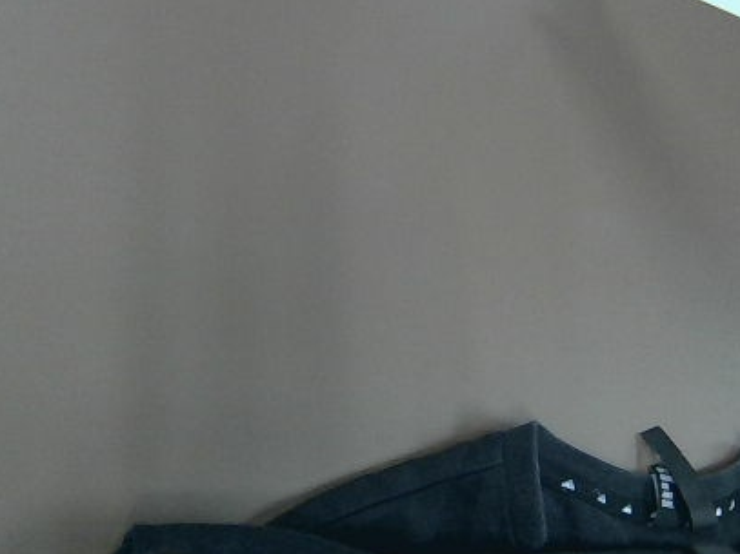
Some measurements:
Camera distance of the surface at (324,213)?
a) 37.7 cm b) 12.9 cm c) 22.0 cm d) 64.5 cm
a
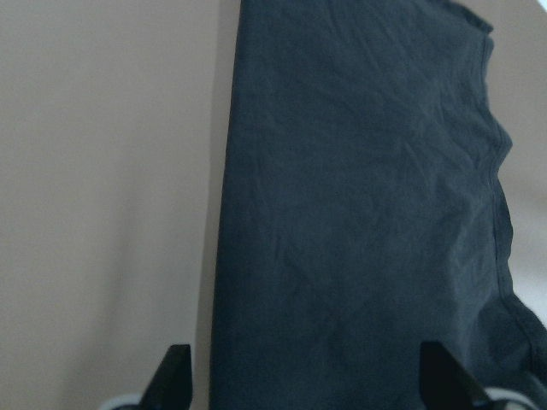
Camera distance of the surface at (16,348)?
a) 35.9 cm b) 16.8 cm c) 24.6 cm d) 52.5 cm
b
